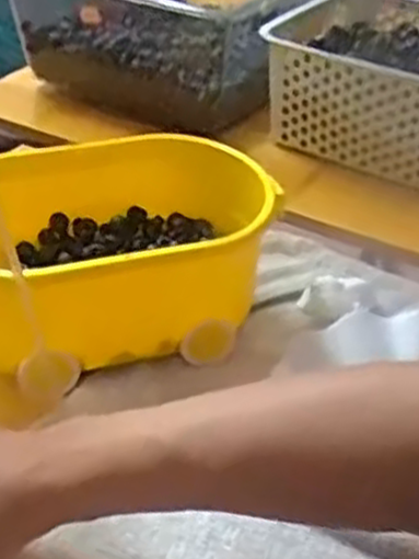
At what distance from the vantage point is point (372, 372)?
0.403 metres

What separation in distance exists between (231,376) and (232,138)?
0.386 metres

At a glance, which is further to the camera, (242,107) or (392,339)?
(242,107)

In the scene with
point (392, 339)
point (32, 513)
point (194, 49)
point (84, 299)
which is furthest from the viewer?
point (194, 49)

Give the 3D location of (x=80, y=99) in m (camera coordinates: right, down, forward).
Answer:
(-0.146, -0.202, 0.963)

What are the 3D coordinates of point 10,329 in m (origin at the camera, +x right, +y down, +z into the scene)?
(-0.124, 0.031, 0.523)

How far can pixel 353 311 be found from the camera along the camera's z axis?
2.063ft

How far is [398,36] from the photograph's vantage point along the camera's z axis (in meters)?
0.903

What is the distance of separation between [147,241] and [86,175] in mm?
70

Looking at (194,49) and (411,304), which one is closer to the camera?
(411,304)

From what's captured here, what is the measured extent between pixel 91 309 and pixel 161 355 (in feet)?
0.214

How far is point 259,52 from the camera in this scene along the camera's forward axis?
0.835m

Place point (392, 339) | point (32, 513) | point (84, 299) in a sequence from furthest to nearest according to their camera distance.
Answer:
point (392, 339), point (84, 299), point (32, 513)

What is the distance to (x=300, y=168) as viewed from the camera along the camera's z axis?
0.879m

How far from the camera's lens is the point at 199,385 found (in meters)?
0.583

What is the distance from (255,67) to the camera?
2.785ft

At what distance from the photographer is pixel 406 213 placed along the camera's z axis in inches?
32.74

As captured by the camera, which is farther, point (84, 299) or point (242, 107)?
point (242, 107)

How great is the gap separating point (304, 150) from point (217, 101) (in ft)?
0.343

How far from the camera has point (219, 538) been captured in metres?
0.460

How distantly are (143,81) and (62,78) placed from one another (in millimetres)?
104

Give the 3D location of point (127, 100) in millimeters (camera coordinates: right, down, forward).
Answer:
(-91, -196, 941)

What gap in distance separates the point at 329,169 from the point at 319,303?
26.3 cm
